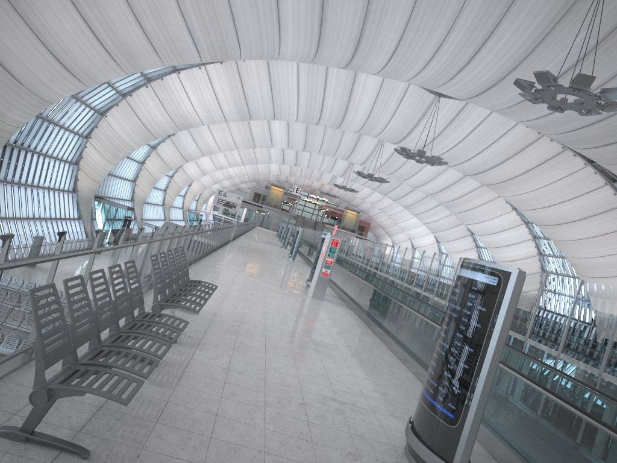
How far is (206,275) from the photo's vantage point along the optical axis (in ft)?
41.8

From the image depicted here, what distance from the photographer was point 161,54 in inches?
1072

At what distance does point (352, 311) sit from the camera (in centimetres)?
1451

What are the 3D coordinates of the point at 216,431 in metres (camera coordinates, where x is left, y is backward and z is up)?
(0.71, -4.10, -1.53)

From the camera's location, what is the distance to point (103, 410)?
387 cm

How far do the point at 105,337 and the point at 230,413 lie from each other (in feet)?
6.03

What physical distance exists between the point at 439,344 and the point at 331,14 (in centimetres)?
2261

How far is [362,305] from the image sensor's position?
14.2 metres

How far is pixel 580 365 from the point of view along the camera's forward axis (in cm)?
723

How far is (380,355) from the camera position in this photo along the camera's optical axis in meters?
9.40

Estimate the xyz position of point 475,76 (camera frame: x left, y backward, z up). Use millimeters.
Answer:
(-8638, -27606, 8016)

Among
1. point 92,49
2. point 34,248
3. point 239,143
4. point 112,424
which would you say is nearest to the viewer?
point 112,424

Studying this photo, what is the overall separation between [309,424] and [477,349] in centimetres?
168

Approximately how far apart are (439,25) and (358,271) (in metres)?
11.8

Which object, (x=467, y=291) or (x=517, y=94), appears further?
(x=517, y=94)

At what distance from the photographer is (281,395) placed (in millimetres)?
5470

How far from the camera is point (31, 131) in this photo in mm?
33527

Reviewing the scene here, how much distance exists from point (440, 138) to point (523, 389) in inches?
1591

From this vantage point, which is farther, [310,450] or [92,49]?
[92,49]

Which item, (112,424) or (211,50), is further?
(211,50)

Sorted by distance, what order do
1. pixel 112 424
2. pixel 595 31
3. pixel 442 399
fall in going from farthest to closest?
pixel 595 31 → pixel 442 399 → pixel 112 424

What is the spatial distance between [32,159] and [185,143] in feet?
85.3

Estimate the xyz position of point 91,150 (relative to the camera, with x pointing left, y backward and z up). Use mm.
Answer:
(17265, -42588, 6459)
